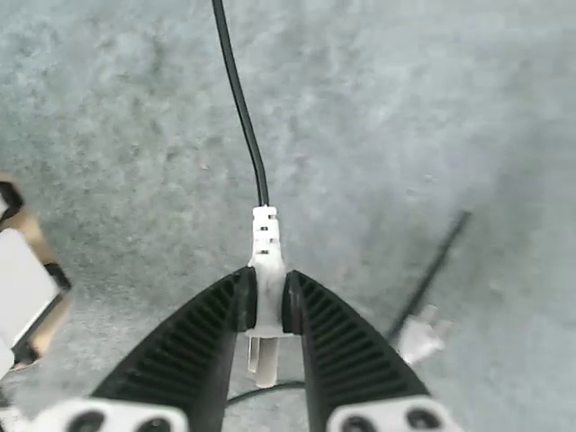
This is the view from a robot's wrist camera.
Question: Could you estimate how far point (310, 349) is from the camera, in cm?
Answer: It's roughly 9.8 centimetres from the lens.

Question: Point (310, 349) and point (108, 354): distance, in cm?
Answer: Just about 21.6 centimetres.

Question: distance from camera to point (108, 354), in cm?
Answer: 26.4 centimetres, roughly.

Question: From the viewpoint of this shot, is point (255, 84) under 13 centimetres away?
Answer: No.

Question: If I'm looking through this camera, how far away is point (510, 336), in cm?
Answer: That's 27.8 centimetres.

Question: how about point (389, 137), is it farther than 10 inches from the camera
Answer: No.

